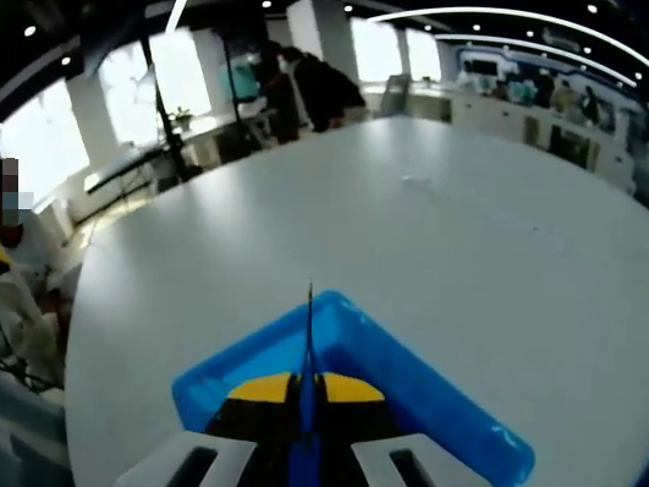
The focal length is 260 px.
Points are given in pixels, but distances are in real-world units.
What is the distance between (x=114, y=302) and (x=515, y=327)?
45.8 cm

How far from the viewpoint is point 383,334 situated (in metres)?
0.138

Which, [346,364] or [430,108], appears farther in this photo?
[430,108]

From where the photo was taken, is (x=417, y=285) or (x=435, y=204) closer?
(x=417, y=285)

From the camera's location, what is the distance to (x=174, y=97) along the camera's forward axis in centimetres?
289.8

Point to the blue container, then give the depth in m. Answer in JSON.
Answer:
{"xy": [430, 398], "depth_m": 0.117}

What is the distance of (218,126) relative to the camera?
1.704 metres

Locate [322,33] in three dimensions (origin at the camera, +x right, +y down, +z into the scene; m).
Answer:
(0.035, -3.051, 2.865)

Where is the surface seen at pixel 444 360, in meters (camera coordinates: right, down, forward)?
(0.094, 0.089, 0.171)

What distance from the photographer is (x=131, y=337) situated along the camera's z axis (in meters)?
0.210

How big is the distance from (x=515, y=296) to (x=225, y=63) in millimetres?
1989

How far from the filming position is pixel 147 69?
53.3 centimetres

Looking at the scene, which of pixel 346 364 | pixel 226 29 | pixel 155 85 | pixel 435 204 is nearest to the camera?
pixel 346 364

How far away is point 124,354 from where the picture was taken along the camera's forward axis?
0.626 ft

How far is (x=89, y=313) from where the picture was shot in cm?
23.8

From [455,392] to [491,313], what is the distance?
5.13 inches

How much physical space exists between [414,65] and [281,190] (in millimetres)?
5688

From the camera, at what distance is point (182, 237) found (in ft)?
1.205

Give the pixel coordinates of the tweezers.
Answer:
(308, 313)
